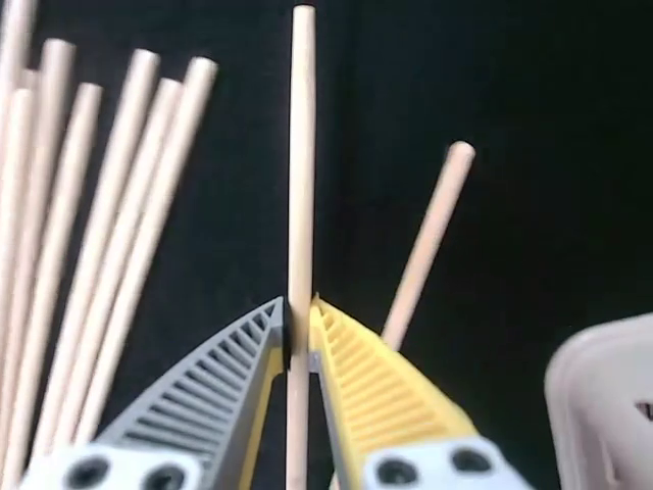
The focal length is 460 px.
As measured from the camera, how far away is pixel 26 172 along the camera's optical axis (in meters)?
0.128

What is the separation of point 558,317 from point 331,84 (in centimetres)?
9.0

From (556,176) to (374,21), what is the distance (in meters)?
0.061

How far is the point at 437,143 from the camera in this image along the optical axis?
12.0 centimetres

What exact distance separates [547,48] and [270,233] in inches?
3.28

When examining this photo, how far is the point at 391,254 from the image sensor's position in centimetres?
12.8

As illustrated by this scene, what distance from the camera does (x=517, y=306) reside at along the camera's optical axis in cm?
13.0

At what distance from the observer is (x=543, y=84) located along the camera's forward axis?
11.5 centimetres

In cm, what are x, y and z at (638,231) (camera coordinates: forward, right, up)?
(12.3, 8.6, 0.2)

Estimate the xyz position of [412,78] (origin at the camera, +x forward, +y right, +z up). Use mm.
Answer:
(116, 24, 40)

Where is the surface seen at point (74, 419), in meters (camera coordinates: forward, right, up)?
(0.146, -0.076, -0.056)

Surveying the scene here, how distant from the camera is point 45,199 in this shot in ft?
0.425

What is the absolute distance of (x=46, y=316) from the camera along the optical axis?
13.9 cm

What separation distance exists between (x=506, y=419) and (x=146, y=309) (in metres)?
0.112

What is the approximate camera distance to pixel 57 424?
149mm

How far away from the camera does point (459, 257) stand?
12.8 cm

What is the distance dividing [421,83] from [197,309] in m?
0.088

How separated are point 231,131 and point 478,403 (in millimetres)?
106
